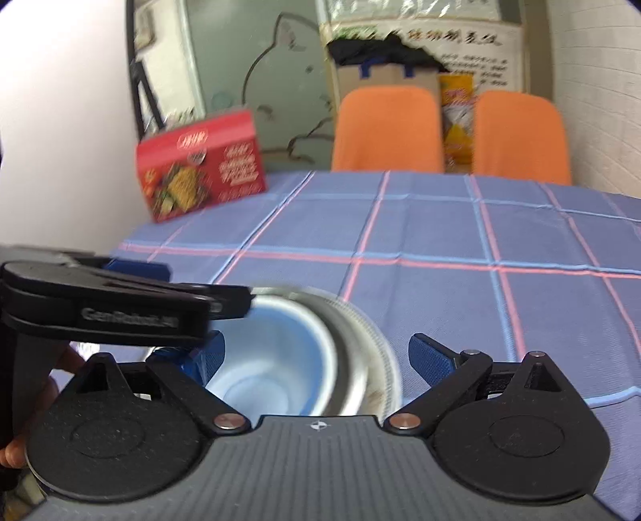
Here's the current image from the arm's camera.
**Question:** Depth of the spot at pixel (309, 110) from the viewer? Measure in inches.
**Answer:** 56.2

**Question:** Depth of the spot at pixel (319, 353) from the viewer? Measure in inches.
**Answer:** 6.2

**Question:** Depth of the spot at pixel (531, 189) from the viewer? Measure in inches.
**Answer:** 16.7

